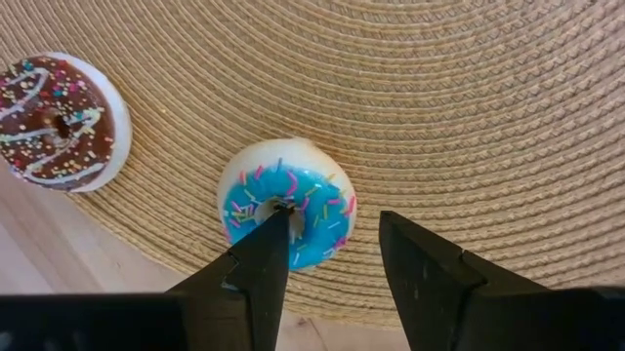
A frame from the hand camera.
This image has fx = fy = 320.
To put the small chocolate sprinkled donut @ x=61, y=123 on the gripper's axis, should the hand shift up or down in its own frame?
Move up.
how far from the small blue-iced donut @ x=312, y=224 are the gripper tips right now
1.2 centimeters away.
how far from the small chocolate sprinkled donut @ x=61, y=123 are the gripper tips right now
10.6 centimeters away.
